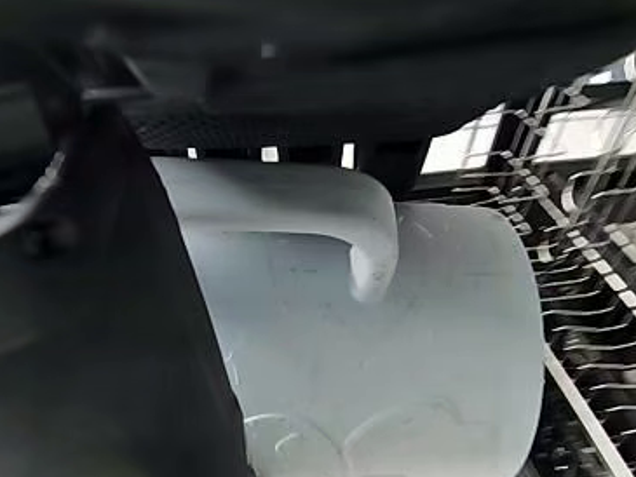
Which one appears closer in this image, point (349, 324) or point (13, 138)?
point (13, 138)

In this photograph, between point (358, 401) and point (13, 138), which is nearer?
point (13, 138)

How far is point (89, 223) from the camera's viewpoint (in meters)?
0.05

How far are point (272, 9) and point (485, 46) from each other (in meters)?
0.02

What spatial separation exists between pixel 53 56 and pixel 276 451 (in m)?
0.08

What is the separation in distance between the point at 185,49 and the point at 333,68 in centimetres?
1.4

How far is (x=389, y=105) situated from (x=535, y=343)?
2.54 inches

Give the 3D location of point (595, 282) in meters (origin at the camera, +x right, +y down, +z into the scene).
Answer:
(0.255, 0.043, 0.513)

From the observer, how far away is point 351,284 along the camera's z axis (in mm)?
100

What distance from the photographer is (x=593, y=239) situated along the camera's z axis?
564 mm

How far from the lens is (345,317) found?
0.323 feet

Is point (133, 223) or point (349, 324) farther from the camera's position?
point (349, 324)

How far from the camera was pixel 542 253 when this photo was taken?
548 millimetres

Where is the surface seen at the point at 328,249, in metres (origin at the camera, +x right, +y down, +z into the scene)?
(0.002, 0.002, 0.100)

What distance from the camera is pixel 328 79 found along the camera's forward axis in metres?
0.06

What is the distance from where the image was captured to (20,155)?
0.163 feet

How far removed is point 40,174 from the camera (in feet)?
0.17

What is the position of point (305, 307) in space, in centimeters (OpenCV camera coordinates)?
(-0.3, 1.3, 9.7)

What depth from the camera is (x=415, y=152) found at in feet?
0.38

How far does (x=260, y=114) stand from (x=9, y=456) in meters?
0.05
